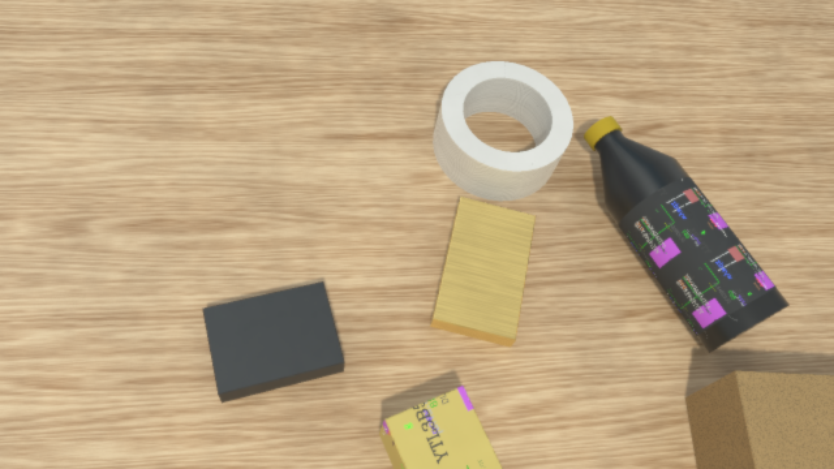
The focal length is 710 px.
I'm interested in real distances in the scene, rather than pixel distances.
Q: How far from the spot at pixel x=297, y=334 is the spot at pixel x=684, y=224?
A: 301 mm.
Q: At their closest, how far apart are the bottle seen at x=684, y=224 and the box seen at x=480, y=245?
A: 59 mm.
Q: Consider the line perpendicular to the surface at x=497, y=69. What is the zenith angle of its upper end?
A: 0°.
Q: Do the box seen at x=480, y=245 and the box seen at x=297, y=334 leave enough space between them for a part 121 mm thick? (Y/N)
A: N.
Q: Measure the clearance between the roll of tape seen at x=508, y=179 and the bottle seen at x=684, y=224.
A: 15 mm.
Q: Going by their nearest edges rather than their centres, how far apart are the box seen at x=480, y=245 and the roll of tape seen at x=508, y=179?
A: 14 mm.
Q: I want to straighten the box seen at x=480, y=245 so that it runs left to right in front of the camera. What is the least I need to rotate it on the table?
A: 77°.
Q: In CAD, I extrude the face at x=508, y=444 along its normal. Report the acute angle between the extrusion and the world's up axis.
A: 0°.
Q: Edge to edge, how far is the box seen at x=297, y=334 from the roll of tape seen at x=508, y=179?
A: 150 mm.
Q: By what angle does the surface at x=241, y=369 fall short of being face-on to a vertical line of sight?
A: 0°.
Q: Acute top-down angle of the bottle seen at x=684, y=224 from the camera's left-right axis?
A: 61°.
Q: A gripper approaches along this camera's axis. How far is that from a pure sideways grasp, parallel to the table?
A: 62°.
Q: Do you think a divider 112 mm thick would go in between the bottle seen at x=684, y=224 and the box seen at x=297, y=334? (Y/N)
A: Y.
